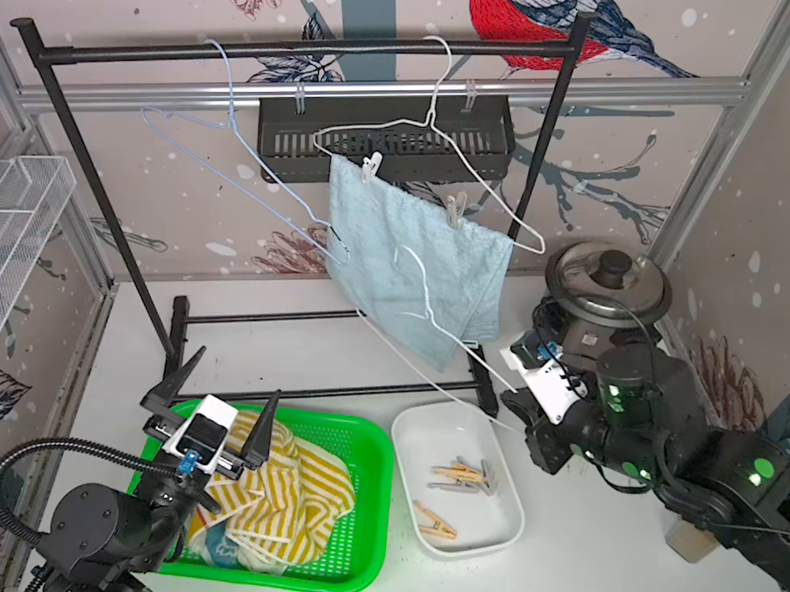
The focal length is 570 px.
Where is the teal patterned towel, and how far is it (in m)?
(216, 535), 0.860 m
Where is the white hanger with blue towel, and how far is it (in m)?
(541, 248), 0.732 m
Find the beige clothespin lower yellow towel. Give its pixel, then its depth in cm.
(437, 526), 87.7 cm
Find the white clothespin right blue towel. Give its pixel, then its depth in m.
(455, 208), 0.763 m
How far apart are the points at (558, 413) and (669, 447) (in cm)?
12.1
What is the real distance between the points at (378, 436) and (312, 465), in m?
0.11
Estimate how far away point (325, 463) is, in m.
0.91
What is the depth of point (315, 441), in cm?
93.2
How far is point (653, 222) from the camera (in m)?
1.20
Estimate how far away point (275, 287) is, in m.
1.28
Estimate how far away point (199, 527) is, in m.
0.80
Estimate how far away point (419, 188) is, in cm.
114.5
